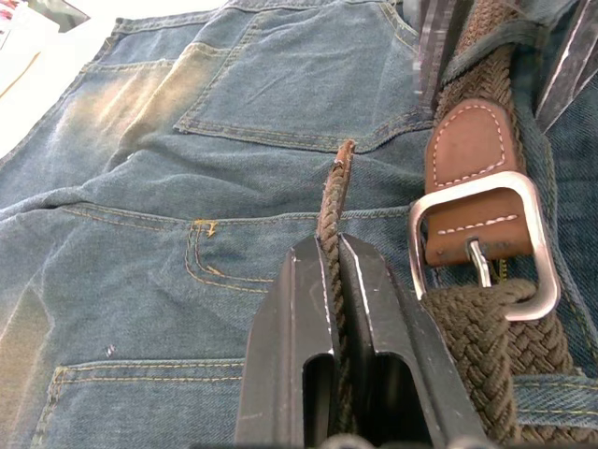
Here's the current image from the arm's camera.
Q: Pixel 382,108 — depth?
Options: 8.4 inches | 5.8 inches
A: 8.4 inches
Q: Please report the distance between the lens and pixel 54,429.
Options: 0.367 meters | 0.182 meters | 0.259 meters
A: 0.182 meters
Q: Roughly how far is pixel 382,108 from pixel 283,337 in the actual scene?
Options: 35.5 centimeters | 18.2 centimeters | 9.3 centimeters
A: 18.2 centimeters
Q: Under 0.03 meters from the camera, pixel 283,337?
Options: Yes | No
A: No
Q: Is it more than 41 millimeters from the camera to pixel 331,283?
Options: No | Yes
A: Yes
